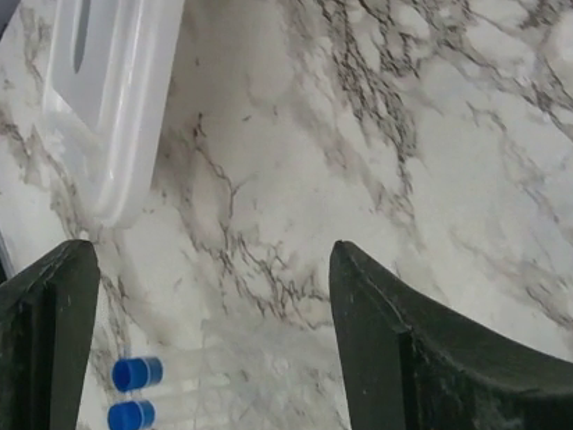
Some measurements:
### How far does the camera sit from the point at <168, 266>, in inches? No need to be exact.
14 in

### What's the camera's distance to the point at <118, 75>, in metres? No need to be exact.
0.26 m

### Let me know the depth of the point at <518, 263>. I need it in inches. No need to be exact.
9 in

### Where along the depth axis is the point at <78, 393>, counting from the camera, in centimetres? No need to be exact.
13 cm

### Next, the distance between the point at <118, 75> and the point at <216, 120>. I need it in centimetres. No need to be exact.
9 cm

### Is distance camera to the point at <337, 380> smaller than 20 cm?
no

